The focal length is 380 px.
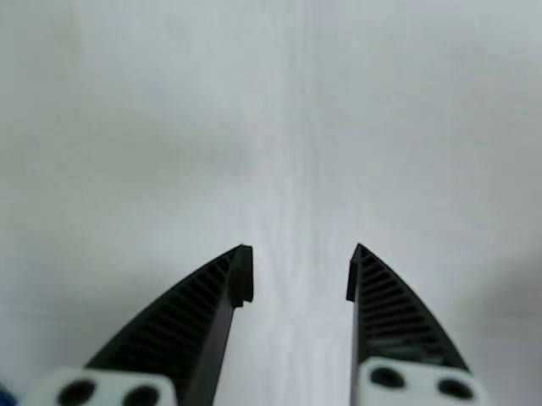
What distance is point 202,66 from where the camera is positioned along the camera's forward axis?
0.186 meters

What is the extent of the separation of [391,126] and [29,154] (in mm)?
185

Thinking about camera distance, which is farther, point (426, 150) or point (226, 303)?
point (426, 150)

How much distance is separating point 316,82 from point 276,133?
1.19 inches

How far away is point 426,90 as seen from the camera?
0.178m

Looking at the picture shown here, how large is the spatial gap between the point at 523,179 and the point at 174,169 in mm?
168

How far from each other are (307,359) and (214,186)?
0.103 m

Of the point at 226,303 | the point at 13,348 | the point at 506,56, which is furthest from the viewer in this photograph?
the point at 13,348

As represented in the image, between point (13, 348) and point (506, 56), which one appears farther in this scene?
point (13, 348)

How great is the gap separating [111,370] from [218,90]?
14.2 cm

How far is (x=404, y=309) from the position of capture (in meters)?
0.097

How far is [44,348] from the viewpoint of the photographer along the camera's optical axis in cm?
21.6

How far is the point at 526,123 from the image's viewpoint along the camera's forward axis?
17.6 centimetres

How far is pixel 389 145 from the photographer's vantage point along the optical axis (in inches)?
7.21

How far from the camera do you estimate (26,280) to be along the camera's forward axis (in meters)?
0.211

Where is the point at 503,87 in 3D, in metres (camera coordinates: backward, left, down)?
(-0.175, -0.106, -0.053)

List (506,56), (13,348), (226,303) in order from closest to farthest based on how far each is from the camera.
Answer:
(226,303)
(506,56)
(13,348)

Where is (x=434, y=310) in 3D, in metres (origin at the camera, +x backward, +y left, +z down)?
(-0.193, -0.082, 0.054)

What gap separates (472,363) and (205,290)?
6.25 inches

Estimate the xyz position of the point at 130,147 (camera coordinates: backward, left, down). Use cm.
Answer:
(-19.5, 7.1, -2.9)

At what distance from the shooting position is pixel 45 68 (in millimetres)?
194

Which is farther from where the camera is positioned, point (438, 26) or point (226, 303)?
point (438, 26)

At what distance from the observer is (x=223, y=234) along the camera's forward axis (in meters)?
0.197
